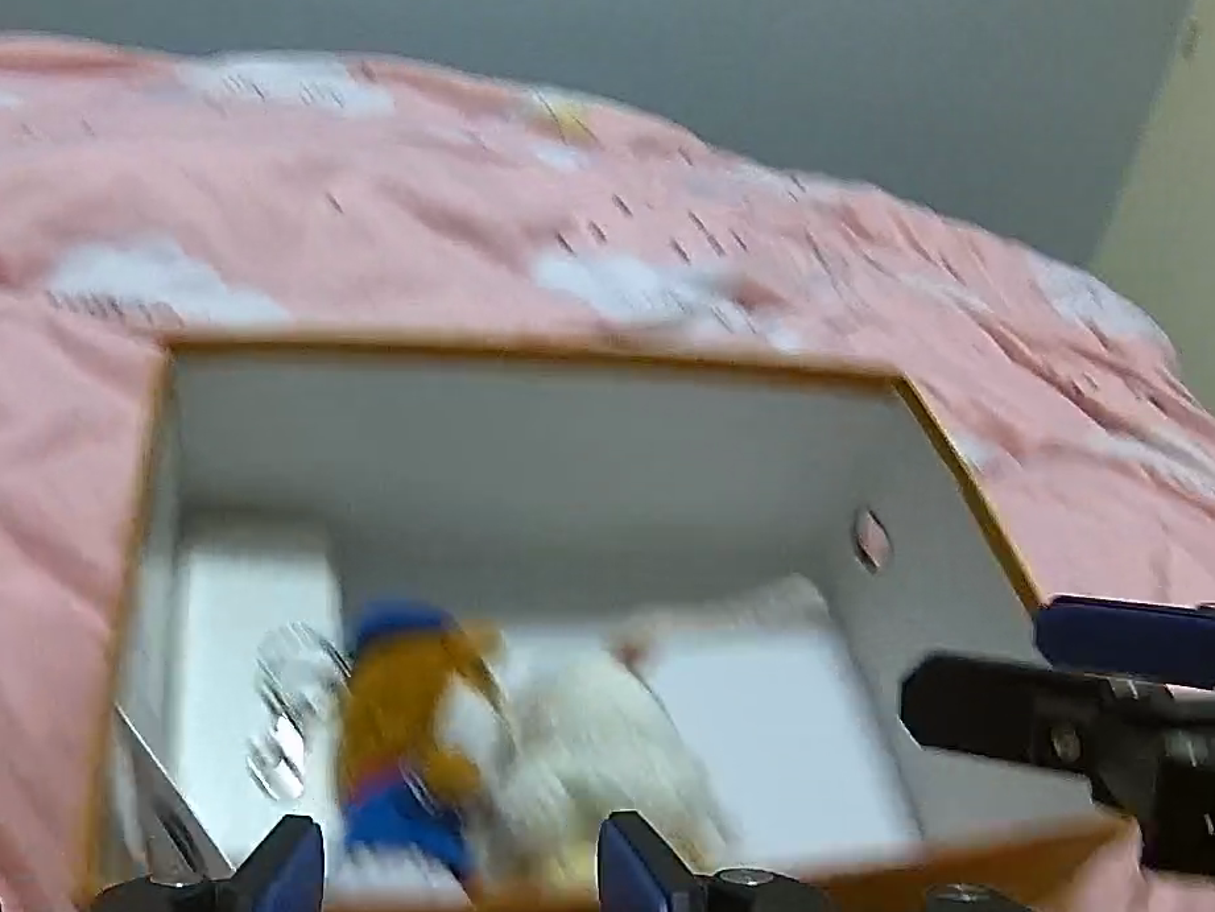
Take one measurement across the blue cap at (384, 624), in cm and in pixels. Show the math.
Actual size ≈ 3.0 cm
Endpoints: (352, 634), (439, 609)
Size in the image = sqrt((439 - 352)^2 + (634 - 609)^2) = 91 px
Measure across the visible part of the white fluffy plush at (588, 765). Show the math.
Actual size ≈ 5.9 cm
Endpoints: (501, 775), (693, 753)
Size in the image = sqrt((693 - 501)^2 + (775 - 753)^2) = 193 px
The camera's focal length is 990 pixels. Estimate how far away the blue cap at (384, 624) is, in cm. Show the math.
Distance from the camera = focal length * actual size / size in the image = 990 * 3.0 / 91 = 32.6 cm
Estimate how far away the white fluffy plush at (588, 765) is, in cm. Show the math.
Distance from the camera = focal length * actual size / size in the image = 990 * 5.9 / 193 = 30.3 cm
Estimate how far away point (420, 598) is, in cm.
40.9
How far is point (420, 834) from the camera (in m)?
0.272
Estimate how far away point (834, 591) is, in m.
0.436
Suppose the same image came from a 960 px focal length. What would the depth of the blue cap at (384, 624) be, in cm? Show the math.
Distance from the camera = focal length * actual size / size in the image = 960 * 3.0 / 91 = 31.6 cm
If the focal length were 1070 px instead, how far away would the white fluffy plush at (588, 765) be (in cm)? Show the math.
Distance from the camera = focal length * actual size / size in the image = 1070 * 5.9 / 193 = 32.7 cm
